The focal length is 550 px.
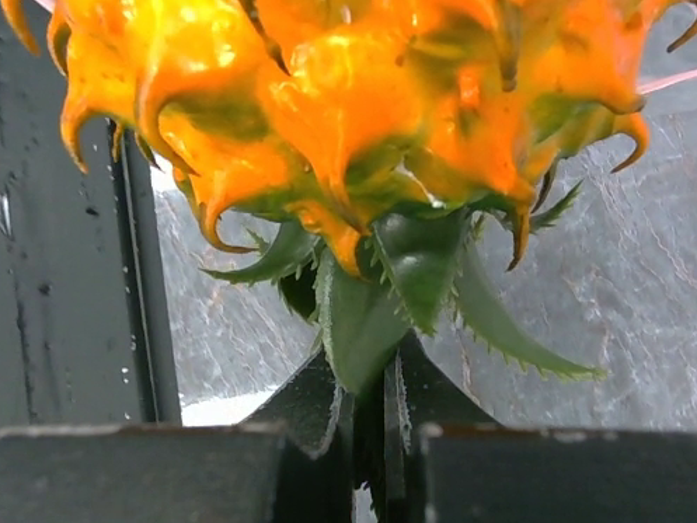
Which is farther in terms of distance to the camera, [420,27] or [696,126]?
[696,126]

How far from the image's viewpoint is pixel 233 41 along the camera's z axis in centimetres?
6.5

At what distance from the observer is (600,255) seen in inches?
12.77

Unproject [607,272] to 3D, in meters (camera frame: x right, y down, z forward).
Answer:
(0.158, 0.007, 0.324)

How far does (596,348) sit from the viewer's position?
32.1 centimetres

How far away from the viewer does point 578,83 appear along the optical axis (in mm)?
73

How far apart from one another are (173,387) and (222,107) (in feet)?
0.922

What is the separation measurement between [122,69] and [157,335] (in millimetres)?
271

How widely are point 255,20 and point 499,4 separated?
2.9 centimetres

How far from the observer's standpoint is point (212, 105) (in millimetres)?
68

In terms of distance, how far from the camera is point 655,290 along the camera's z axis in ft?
1.059

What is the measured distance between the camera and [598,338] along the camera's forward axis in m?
0.321

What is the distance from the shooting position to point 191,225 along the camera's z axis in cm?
32.6

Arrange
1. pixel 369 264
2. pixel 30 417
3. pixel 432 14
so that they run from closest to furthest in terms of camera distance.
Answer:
pixel 432 14 → pixel 369 264 → pixel 30 417

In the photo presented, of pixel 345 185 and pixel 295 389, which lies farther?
pixel 295 389

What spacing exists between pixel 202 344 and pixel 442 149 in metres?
0.276

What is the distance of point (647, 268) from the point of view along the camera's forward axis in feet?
1.062

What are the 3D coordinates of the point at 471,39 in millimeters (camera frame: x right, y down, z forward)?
(15, -27, 64)

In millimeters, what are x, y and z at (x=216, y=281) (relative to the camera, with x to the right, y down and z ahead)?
(-76, 11, 324)

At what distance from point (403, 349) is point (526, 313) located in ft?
0.758

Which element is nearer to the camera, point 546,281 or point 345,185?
point 345,185

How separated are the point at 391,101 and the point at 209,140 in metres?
0.025

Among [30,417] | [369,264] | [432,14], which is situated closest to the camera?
[432,14]
